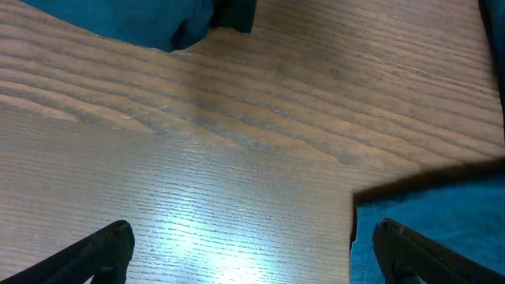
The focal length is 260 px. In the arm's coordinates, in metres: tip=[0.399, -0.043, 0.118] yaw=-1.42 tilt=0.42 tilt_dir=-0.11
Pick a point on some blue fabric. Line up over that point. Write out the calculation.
Blue fabric: pixel (454, 212)
Where the gripper would land: (236, 174)
Error right in the image ≈ 0.203 m
Error up in the image ≈ -0.036 m
Image right, in the arm's axes = (cos(yaw), sin(yaw)) = (cos(-1.42), sin(-1.42)) = (0.150, -0.989)
Image up, in the arm's axes = (-sin(yaw), cos(yaw)) = (0.989, 0.150)
Move = error right × image right + error up × image up = 0.203 × (0.150, -0.989) + (-0.036) × (0.989, 0.150) = (-0.005, -0.206) m
Goal = tip + move = (0.399, -0.043) + (-0.005, -0.206) = (0.394, -0.249) m
Length of the move = √((-0.005)² + (-0.206)²) = 0.206 m
Lined up before the move (within 0.02 m)? 0.206 ≥ 0.02, so no
